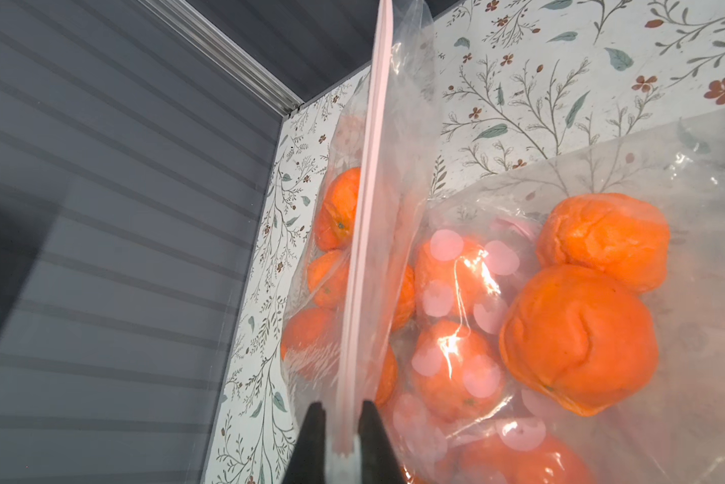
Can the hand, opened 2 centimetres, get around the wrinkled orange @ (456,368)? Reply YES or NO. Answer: NO
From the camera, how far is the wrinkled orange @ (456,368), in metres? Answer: The camera is 0.215 metres from the wrinkled orange @ (456,368).
